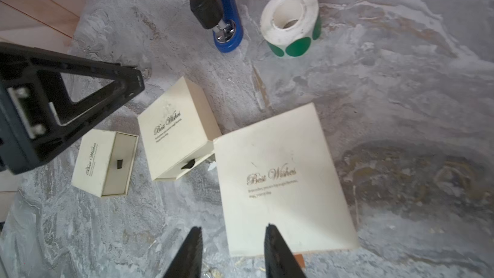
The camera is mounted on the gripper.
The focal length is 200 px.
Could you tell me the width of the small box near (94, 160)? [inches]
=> About 3.4 in across.
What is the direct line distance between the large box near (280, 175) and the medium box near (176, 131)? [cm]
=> About 11.8 cm.
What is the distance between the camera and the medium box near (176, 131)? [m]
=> Roughly 0.216 m from the viewpoint.
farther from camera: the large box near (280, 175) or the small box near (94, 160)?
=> I'd go with the small box.
